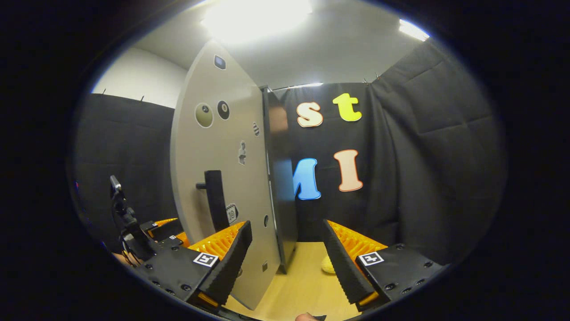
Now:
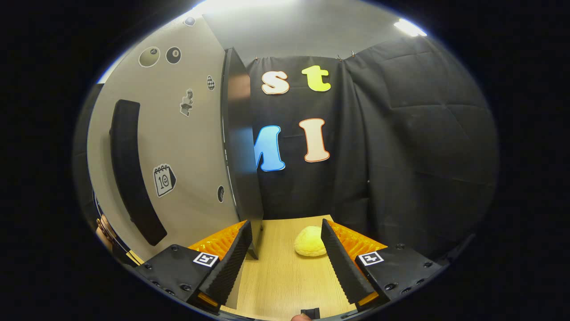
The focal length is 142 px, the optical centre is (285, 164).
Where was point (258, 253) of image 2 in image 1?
[287, 269]
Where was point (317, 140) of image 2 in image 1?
[351, 170]
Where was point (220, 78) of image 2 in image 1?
[262, 121]
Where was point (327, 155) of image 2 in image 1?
[360, 184]
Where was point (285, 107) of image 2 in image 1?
[320, 139]
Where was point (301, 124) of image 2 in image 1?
[335, 155]
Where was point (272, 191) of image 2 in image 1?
[308, 217]
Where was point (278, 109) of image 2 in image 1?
[314, 141]
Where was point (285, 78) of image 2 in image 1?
[318, 110]
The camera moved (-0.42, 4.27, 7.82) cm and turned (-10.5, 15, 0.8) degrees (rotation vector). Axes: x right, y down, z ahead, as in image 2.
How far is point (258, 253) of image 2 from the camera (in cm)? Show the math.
Same point in image 1: (287, 269)
Lens distortion: too large to triangulate
Depth by eye ≈ 50.4 cm
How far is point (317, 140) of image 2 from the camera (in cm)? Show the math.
Same point in image 1: (351, 170)
Lens distortion: small
Without the rotation = (351, 170) rotated by (10.5, -15, -0.8) degrees = (310, 144)
Disparity in x = 310 - 317 = -7 px, too small to triangulate
Depth by eye ≈ 87.1 cm
